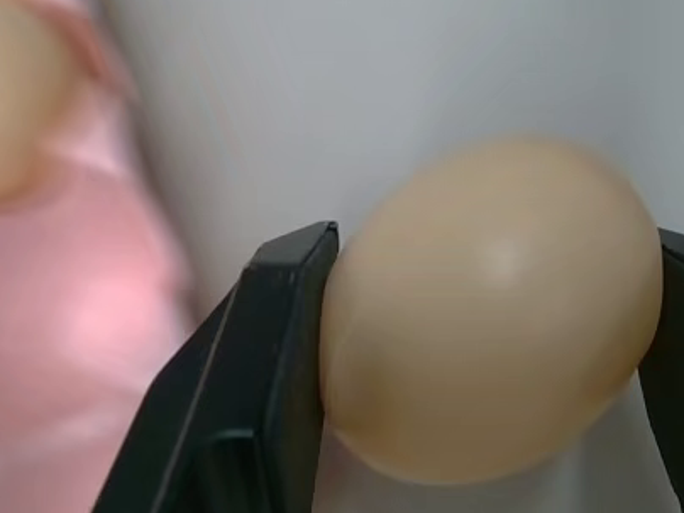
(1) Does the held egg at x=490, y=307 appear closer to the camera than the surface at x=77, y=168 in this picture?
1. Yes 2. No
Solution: 1
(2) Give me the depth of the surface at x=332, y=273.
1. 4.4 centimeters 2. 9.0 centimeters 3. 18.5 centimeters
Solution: 2
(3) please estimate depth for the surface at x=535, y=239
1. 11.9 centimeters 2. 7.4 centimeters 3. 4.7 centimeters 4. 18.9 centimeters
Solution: 2
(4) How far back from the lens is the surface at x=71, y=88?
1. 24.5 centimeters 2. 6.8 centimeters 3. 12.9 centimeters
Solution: 3
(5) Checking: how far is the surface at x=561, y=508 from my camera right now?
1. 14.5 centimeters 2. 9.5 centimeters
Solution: 2
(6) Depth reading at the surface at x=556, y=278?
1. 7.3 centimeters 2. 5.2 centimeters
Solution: 1
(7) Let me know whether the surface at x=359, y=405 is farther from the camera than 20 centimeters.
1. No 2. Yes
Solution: 1
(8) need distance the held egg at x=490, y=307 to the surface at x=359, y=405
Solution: 2.1 centimeters
